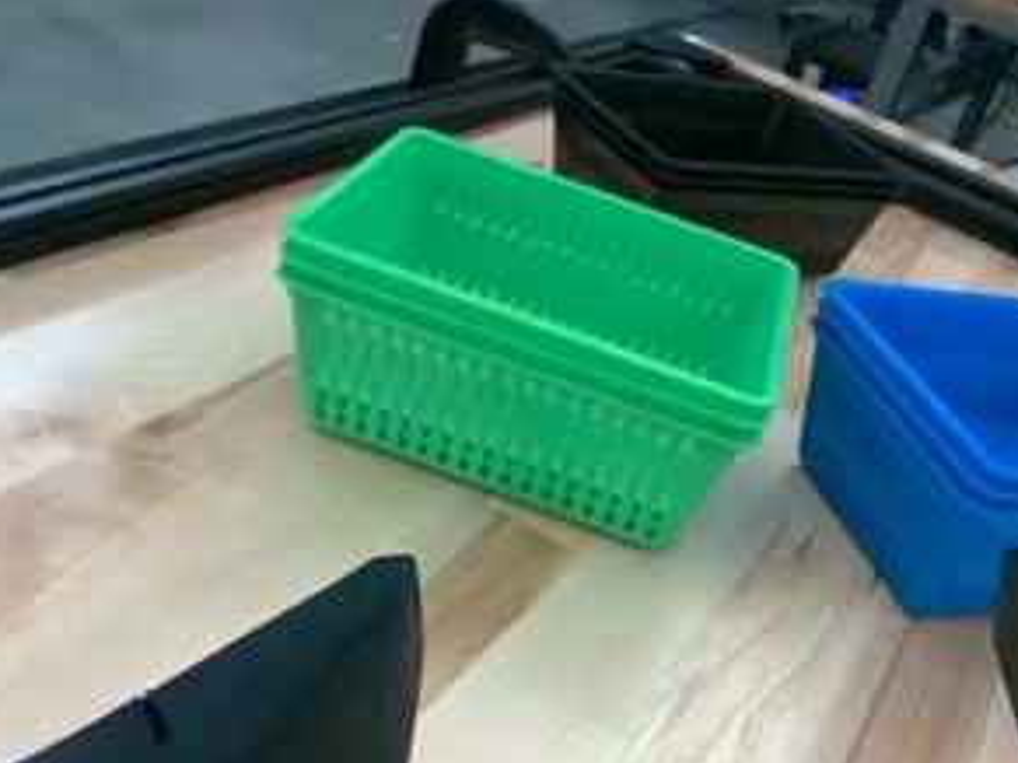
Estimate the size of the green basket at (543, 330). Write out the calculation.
Real span ≈ 14.8 cm
Opposite edges: (283, 245), (763, 420)
Span in the image = sqrt((763 - 283)^2 + (420 - 245)^2) = 511 px
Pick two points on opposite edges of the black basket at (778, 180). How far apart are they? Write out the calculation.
Real span ≈ 16.7 cm
Opposite edges: (558, 87), (873, 215)
Span in the image = sqrt((873 - 558)^2 + (215 - 87)^2) = 340 px
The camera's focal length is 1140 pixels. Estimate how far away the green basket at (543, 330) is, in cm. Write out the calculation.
Depth = focal length * real span / span in the image = 1140 * 14.8 / 511 = 33.0 cm
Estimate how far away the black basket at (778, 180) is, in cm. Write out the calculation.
Depth = focal length * real span / span in the image = 1140 * 16.7 / 340 = 56.0 cm
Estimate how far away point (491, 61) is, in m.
0.738
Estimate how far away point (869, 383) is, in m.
0.386
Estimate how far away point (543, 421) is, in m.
0.342
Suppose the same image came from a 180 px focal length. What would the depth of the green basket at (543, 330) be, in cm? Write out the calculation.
Depth = focal length * real span / span in the image = 180 * 14.8 / 511 = 5.2 cm
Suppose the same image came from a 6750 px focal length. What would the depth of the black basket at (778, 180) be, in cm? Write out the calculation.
Depth = focal length * real span / span in the image = 6750 * 16.7 / 340 = 331.5 cm
